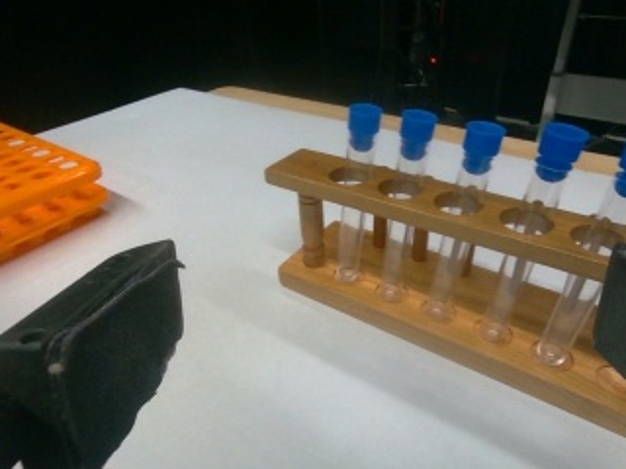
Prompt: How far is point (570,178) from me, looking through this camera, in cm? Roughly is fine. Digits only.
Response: 38

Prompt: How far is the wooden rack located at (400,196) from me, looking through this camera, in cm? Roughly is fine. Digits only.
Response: 21

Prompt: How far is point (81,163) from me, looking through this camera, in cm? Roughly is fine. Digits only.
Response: 36

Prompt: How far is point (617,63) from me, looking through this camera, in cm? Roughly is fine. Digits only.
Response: 151

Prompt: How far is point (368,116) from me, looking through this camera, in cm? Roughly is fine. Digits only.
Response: 20

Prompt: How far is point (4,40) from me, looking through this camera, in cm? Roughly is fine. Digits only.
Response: 98

